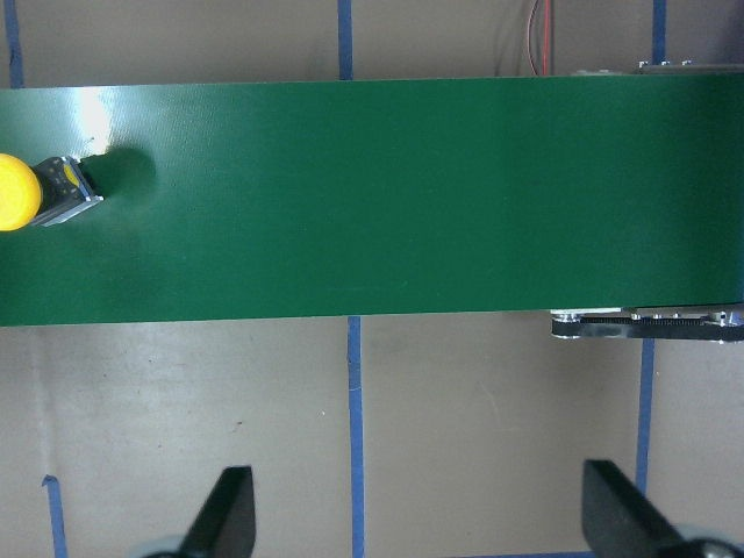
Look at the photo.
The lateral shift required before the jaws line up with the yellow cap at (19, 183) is 20.0 centimeters to the left.
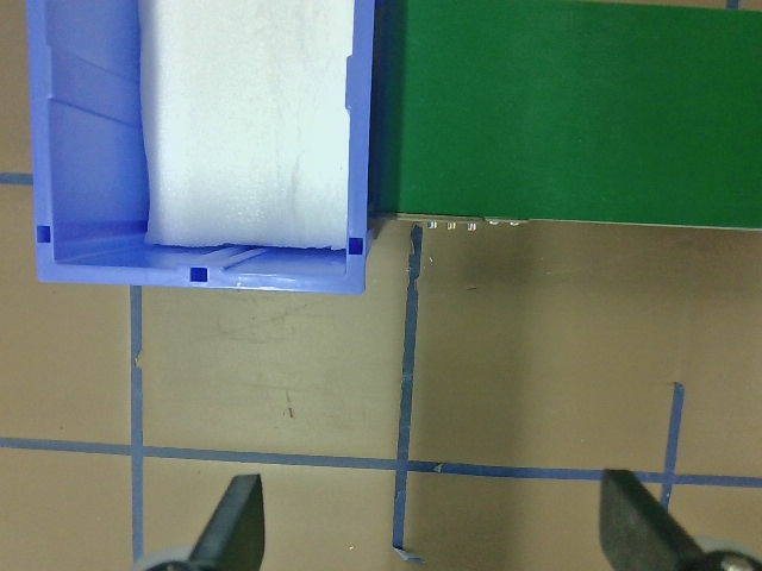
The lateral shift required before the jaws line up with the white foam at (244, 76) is 12.1 centimeters to the left.
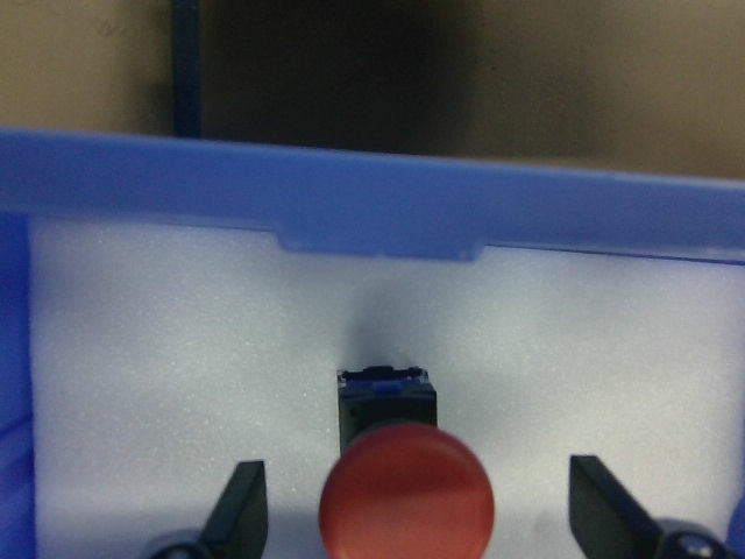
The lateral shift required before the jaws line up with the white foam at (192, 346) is 7.6 centimeters to the left.
